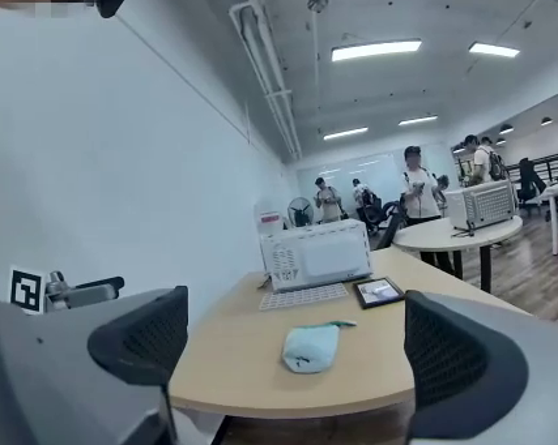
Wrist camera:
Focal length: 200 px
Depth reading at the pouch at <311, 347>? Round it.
Looking through the camera, the pouch at <311, 347> is about 0.4 m away.

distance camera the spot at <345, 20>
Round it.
From the viewpoint of this photo, the spot at <345, 20> is 1.9 m away.

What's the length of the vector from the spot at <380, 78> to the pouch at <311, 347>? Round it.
In the real scene, the spot at <380, 78> and the pouch at <311, 347> are separated by 5.1 m, point to point.

